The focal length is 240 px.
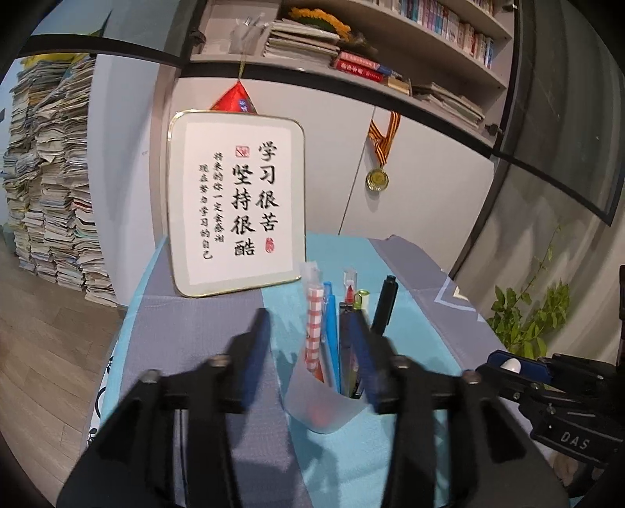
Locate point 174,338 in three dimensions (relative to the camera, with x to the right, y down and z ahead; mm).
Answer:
(-155, 94, 223)

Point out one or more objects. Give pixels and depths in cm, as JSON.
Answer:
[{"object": "framed calligraphy board", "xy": [236, 203], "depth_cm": 29.3}, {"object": "red-and-white checked pen", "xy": [313, 332], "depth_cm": 15.3}, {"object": "white translucent pen cup", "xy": [326, 406], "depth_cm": 14.4}]

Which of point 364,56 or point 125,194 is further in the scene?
point 364,56

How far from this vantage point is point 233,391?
0.064m

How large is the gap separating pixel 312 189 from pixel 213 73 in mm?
420

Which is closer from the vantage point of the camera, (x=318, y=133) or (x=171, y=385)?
(x=171, y=385)

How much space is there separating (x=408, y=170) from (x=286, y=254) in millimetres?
494

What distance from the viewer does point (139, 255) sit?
58.5 cm

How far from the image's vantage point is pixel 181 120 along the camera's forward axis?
232 millimetres

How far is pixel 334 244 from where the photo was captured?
1.598 ft

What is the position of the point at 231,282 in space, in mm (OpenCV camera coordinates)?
(-110, 37, 305)

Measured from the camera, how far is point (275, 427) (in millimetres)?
176

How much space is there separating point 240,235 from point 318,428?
24.3 cm

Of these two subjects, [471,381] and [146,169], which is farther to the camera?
[146,169]

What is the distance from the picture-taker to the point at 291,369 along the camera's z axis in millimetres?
237

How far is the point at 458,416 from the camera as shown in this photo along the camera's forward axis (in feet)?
0.172

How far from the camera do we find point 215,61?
1.348ft

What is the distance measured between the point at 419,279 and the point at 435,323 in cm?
12.0
